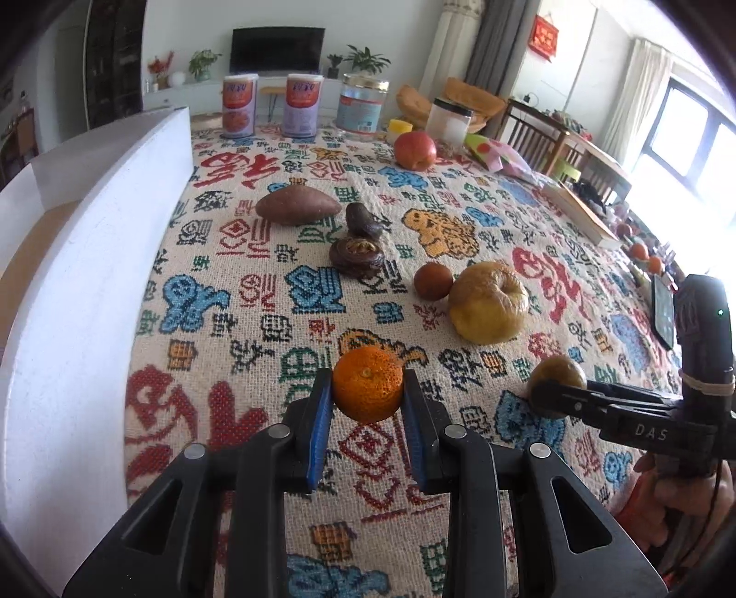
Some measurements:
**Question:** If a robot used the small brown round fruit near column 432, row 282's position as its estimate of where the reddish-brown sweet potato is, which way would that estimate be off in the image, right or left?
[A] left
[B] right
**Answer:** [B]

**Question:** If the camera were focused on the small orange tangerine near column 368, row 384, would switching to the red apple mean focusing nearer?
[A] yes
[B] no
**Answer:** [B]

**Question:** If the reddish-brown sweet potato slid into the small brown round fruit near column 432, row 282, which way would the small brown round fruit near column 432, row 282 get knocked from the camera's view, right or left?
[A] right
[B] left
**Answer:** [A]

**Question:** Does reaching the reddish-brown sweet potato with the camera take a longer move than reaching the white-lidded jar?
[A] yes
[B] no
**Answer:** [B]

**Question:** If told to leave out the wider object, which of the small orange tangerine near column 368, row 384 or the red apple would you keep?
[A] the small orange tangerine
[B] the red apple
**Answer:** [A]

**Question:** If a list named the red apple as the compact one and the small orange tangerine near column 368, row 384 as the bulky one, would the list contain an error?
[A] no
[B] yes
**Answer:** [B]

